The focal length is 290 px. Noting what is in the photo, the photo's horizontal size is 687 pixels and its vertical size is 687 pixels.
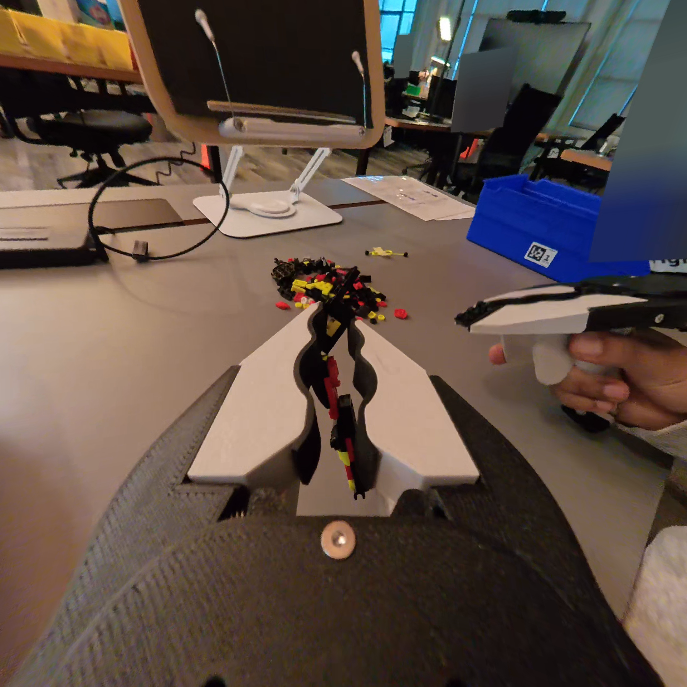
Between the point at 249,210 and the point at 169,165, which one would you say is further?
the point at 169,165

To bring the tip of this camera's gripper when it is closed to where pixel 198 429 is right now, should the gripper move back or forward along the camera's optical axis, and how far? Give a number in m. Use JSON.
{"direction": "back", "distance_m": 0.078}

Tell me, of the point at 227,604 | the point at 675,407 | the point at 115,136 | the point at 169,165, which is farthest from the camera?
the point at 169,165

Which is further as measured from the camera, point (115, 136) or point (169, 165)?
point (169, 165)

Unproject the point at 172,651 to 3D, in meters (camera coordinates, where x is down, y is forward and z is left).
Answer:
(0.042, 0.039, 0.023)

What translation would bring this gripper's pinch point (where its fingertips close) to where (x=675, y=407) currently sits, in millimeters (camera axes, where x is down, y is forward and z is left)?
(57, 41, -223)

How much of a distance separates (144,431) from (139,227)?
0.34m

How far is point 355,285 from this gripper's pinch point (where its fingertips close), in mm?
215

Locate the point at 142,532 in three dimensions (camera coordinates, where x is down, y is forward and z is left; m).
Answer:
(0.036, 0.054, 0.038)

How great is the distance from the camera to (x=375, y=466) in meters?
0.07

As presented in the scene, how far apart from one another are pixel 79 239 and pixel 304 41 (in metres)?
0.36

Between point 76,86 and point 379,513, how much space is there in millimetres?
2129

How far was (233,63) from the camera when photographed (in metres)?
0.31

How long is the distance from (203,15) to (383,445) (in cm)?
43.3

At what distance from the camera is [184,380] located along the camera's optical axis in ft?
0.78

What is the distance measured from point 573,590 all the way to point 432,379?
5.4 cm

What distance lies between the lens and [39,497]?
0.543 ft

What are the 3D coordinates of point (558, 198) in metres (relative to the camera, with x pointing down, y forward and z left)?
(-0.298, 0.593, -0.441)

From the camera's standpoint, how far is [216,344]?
0.889 ft

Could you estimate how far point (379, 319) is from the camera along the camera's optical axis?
0.34 metres

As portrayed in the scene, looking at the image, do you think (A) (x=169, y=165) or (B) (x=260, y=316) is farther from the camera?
(A) (x=169, y=165)

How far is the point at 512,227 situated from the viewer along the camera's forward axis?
496 millimetres

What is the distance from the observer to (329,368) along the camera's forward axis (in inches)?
5.40

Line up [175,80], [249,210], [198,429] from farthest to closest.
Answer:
[249,210], [175,80], [198,429]

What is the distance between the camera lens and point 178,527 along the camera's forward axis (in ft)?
0.18

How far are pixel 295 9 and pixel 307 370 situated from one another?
0.48m

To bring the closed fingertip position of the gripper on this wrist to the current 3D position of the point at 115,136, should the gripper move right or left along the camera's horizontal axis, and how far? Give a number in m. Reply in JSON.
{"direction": "left", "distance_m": 1.342}
